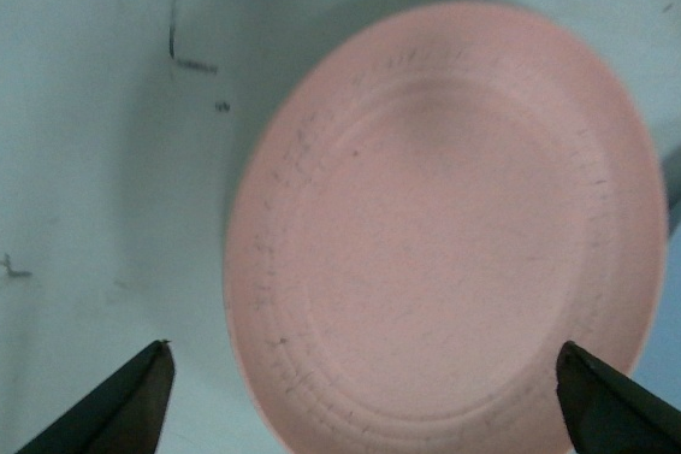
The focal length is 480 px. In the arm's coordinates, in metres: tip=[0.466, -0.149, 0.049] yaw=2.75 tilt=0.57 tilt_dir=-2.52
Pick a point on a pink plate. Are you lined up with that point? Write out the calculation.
Pink plate: pixel (449, 212)
Going straight down, the gripper lands at: (255, 285)
Gap right in the picture ≈ 0.096 m
Gap up in the picture ≈ 0.030 m
Picture right, in the arm's axes = (cos(yaw), sin(yaw)) = (cos(2.75), sin(2.75)) = (-0.924, 0.382)
Picture up, in the arm's axes = (-sin(yaw), cos(yaw)) = (-0.382, -0.924)
Move = gap right × picture right + gap up × picture up = 0.096 × (-0.924, 0.382) + 0.030 × (-0.382, -0.924) = (-0.100, 0.009) m
Goal = tip + move = (0.466, -0.149) + (-0.100, 0.009) = (0.366, -0.140) m
Length of the move = √((-0.100)² + 0.009²) = 0.100 m
Lined up (within 0.02 m)? 0.100 ≥ 0.02, so no
